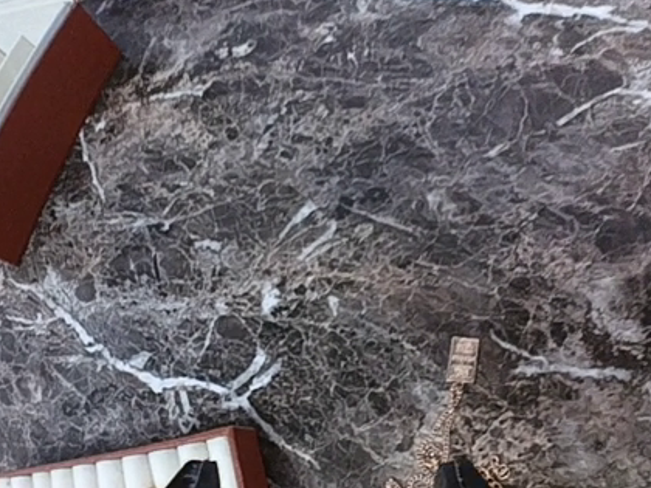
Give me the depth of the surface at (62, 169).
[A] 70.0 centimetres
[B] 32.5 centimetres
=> B
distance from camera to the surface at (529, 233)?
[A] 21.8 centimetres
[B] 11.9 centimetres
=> A
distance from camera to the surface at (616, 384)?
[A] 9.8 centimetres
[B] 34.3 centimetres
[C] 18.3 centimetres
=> C
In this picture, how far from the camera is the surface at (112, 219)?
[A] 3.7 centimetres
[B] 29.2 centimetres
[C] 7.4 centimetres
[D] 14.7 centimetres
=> B
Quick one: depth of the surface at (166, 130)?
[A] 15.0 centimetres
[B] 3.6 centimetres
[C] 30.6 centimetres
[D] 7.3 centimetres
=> C
